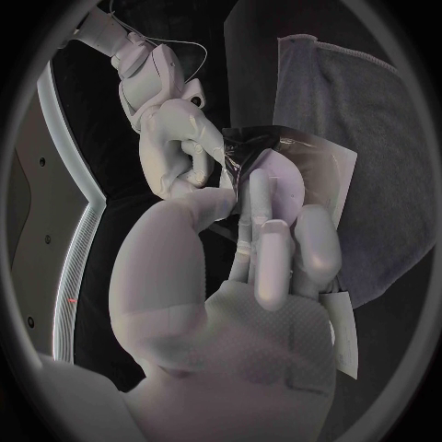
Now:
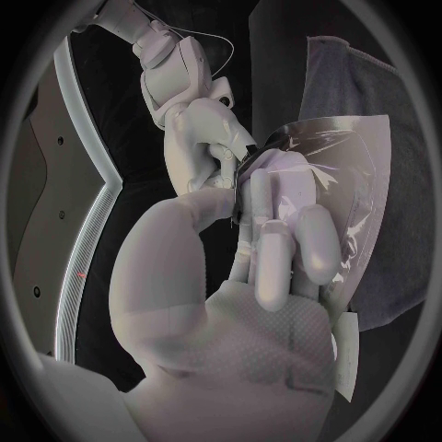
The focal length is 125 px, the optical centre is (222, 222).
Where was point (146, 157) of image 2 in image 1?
[128, 171]
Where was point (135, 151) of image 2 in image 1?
[116, 167]
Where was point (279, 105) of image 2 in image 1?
[254, 106]
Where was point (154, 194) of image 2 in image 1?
[138, 209]
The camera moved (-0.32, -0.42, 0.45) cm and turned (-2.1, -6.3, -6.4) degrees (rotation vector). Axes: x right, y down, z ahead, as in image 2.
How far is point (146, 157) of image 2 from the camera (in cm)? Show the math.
Same point in image 1: (128, 171)
Lens distortion: too large to triangulate
Depth by eye ≈ 113.0 cm
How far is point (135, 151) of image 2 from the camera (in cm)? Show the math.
Same point in image 1: (116, 167)
Lens distortion: too large to triangulate
Depth by eye ≈ 107.5 cm
